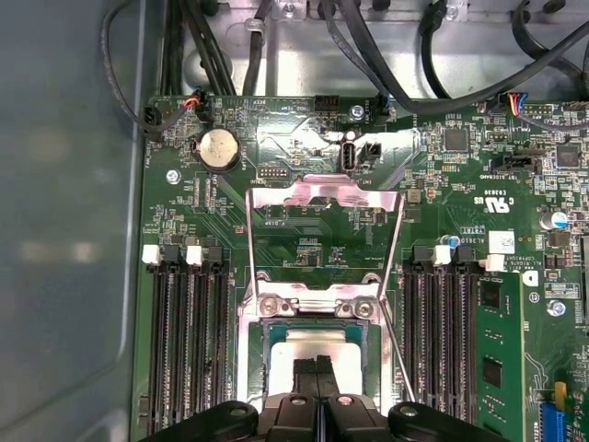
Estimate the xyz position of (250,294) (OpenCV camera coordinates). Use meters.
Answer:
(-0.021, 0.034, 0.181)

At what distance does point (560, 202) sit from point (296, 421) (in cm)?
17.6

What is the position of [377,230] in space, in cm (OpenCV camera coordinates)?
(4.3, 0.3, 18.5)

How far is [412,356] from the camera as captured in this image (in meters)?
0.18

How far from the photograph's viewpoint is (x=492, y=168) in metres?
0.19

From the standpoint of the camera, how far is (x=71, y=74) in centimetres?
13.1

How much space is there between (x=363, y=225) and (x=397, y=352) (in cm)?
6.5

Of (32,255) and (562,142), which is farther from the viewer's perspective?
(562,142)

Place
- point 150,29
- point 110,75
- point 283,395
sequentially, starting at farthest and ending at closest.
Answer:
point 150,29
point 110,75
point 283,395

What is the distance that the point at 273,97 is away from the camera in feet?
0.63

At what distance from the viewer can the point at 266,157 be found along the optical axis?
0.19m

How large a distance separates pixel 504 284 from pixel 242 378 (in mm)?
129

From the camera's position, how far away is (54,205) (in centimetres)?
12.4

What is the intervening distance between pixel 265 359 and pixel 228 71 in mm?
159

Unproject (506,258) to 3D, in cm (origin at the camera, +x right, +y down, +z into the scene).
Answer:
(10.9, 1.7, 18.4)

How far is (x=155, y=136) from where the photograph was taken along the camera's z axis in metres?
0.19

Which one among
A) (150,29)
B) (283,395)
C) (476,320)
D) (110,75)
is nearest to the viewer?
(283,395)

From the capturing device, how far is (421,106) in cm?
17.7

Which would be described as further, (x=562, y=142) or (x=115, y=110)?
(x=562, y=142)

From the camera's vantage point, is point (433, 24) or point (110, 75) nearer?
point (110, 75)

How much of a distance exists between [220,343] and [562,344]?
17.0 cm

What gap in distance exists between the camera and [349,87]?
0.21m

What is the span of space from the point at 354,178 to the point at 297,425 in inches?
4.94
